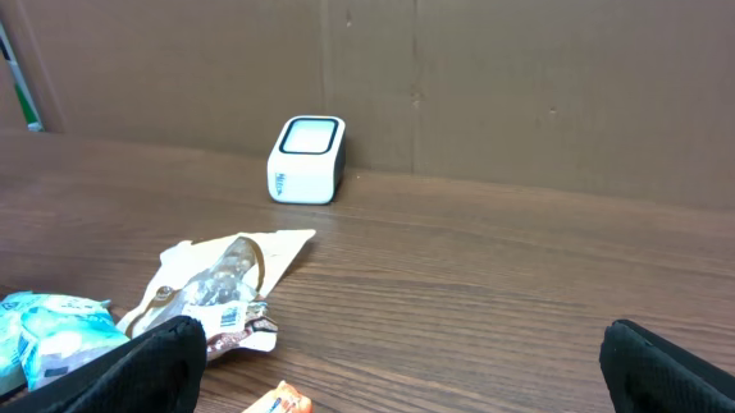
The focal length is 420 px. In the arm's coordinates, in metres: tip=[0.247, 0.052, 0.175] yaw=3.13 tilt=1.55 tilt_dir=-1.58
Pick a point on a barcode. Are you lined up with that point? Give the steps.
Barcode: pixel (232, 313)
Where the gripper would land if it went straight down: below the picture
Gap right in the picture ≈ -0.132 m
Gap up in the picture ≈ 0.169 m
Picture right, in the arm's axes = (cos(yaw), sin(yaw)) = (cos(3.13), sin(3.13)) = (-1.000, 0.012)
Picture up, in the arm's axes = (-sin(yaw), cos(yaw)) = (-0.012, -1.000)
Move = gap right × picture right + gap up × picture up = -0.132 × (-1.000, 0.012) + 0.169 × (-0.012, -1.000) = (0.130, -0.171) m
Goal = tip + move = (0.247, 0.052) + (0.130, -0.171) = (0.377, -0.119) m
Distance to move = √(0.130² + (-0.171)²) = 0.215 m
Lined up (within 0.02 m)? 0.215 ≥ 0.02, so no
